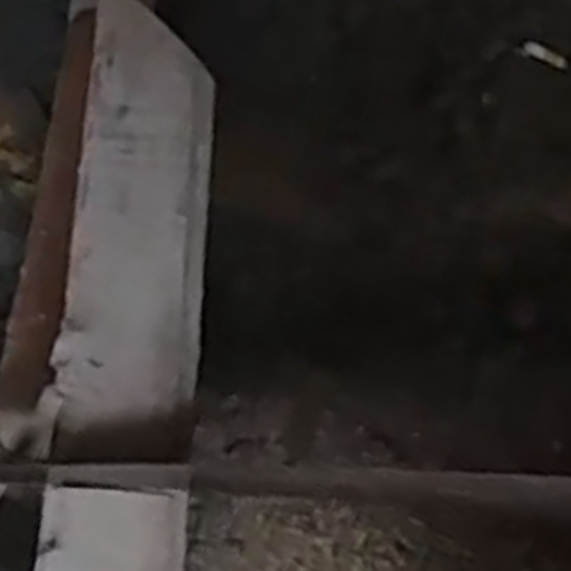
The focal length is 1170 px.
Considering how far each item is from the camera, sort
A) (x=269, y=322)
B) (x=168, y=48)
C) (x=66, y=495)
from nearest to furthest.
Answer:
(x=66, y=495) → (x=168, y=48) → (x=269, y=322)

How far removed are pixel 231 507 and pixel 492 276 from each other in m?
0.221

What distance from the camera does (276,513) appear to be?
637 millimetres

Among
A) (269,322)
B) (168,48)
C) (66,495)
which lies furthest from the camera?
(269,322)

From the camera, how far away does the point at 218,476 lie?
0.643 metres

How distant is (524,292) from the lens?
727 millimetres

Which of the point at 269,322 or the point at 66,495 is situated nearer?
the point at 66,495

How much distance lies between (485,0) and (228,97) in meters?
0.225

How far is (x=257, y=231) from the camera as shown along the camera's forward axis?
0.720m

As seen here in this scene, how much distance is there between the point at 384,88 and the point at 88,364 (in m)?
0.365

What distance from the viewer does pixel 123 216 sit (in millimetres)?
534

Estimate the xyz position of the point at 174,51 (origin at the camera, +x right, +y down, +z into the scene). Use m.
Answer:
(-0.054, -0.115, 0.567)

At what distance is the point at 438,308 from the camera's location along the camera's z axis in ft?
2.336

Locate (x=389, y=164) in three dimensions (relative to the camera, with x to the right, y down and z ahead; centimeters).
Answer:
(6.6, -7.9, 76.4)

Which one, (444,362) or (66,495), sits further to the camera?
(444,362)

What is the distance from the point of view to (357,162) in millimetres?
763

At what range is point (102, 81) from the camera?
0.556 metres

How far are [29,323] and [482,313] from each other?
0.887 feet

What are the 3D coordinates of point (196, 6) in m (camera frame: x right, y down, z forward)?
(-0.061, -0.191, 0.792)

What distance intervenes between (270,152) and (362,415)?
18.4 cm

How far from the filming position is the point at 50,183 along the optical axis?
0.668 meters

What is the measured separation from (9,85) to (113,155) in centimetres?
24.9
